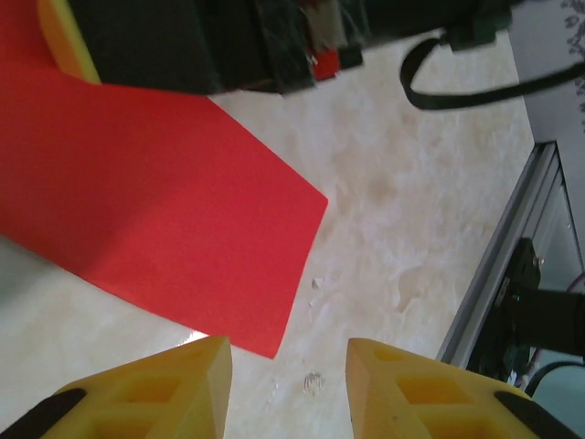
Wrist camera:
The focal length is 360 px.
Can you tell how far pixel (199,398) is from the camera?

6.3 cm.

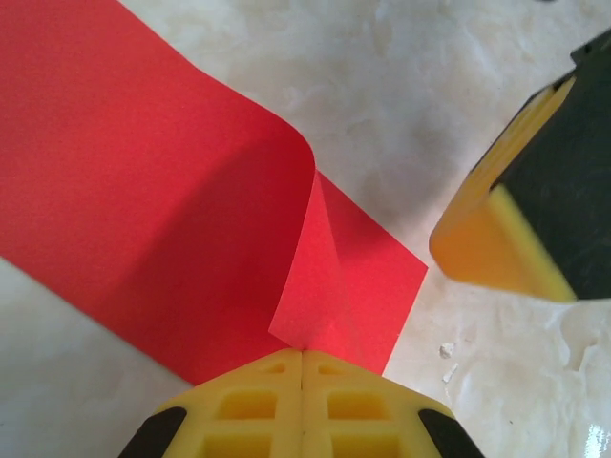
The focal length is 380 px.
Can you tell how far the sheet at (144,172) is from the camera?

13.0 cm.

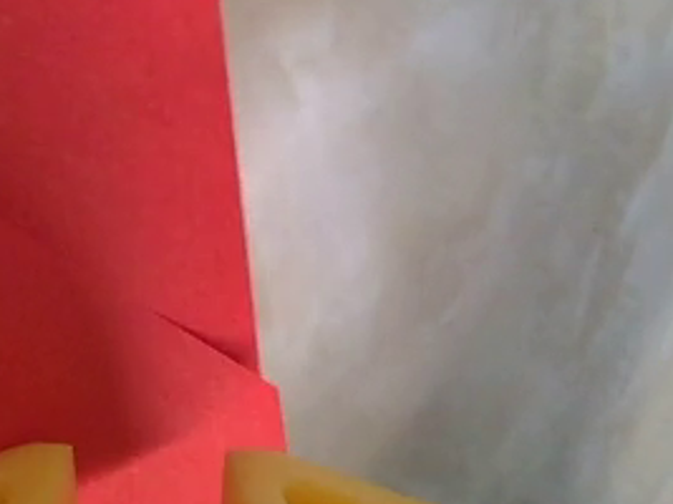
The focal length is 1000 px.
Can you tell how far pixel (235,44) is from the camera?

10.3 cm.

